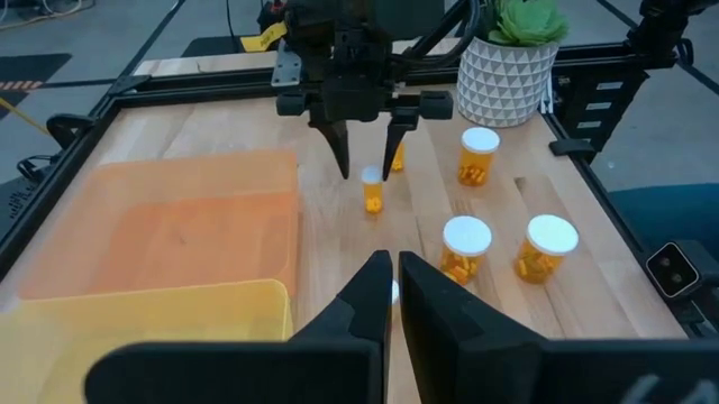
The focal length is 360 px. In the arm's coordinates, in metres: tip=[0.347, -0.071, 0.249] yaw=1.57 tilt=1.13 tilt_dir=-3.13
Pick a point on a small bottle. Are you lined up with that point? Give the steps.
Small bottle: at (551, 242)
Spot straight below the gripper: below the image
Gap right in the image ≈ 0.157 m
Gap up in the image ≈ 0.148 m
Image right, in the arm's axes = (cos(yaw), sin(yaw)) = (cos(1.57), sin(1.57)) = (0.001, 1.000)
Image up, in the arm's axes = (-sin(yaw), cos(yaw)) = (-1.000, 0.001)
Move = gap right * image right + gap up * image up = 0.157 * (0.001, 1.000) + 0.148 * (-1.000, 0.001) = (-0.148, 0.157) m
Goal = tip + move = (0.347, -0.071) + (-0.148, 0.157) = (0.199, 0.086) m
Length of the move = sqrt((-0.148)^2 + 0.157^2) = 0.216 m
Lined up (within 0.02 m)? 0.216 >= 0.02, so no
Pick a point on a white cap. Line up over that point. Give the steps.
White cap: at (467, 233)
Spot straight below the gripper: below the image
Gap right in the image ≈ 0.083 m
Gap up in the image ≈ 0.161 m
Image right, in the arm's axes = (cos(yaw), sin(yaw)) = (cos(1.57), sin(1.57)) = (0.001, 1.000)
Image up, in the arm's axes = (-sin(yaw), cos(yaw)) = (-1.000, 0.001)
Move = gap right * image right + gap up * image up = 0.083 * (0.001, 1.000) + 0.161 * (-1.000, 0.001) = (-0.161, 0.083) m
Goal = tip + move = (0.347, -0.071) + (-0.161, 0.083) = (0.186, 0.012) m
Length of the move = sqrt((-0.161)^2 + 0.083^2) = 0.181 m
Lined up to begin with (within 0.02 m)? 0.181 >= 0.02, so no
